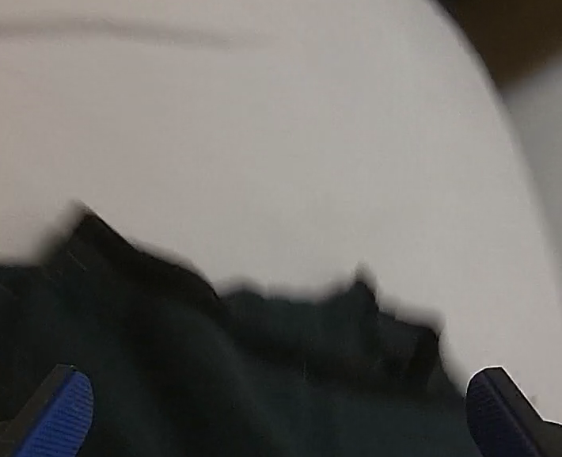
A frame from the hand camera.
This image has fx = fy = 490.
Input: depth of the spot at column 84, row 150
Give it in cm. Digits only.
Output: 22.9
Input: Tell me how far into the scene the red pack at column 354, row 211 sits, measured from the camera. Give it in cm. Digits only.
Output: not found
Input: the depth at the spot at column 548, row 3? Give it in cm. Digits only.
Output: 225.0
